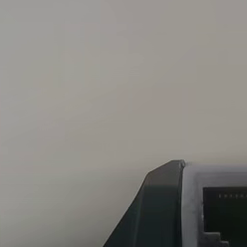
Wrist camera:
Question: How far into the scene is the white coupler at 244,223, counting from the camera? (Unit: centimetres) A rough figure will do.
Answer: 6

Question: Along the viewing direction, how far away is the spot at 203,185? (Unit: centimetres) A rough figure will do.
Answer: 7

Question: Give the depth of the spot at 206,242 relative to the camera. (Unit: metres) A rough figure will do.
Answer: 0.06

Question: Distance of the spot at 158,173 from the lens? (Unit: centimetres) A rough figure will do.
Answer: 8

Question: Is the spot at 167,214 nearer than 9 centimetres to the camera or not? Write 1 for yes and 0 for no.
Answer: 1

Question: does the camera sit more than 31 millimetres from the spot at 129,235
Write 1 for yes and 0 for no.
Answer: 1

